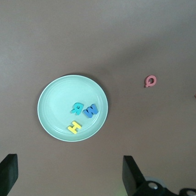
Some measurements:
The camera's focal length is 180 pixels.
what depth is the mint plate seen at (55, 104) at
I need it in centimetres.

Approximately 50.8 centimetres

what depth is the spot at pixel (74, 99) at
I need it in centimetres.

Approximately 51.5 centimetres

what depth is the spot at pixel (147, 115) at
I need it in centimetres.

Approximately 58.5 centimetres

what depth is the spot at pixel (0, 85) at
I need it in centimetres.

Approximately 46.3 centimetres

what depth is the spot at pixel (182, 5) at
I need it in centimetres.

Approximately 51.7 centimetres

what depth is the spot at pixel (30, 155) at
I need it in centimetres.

Approximately 53.6 centimetres

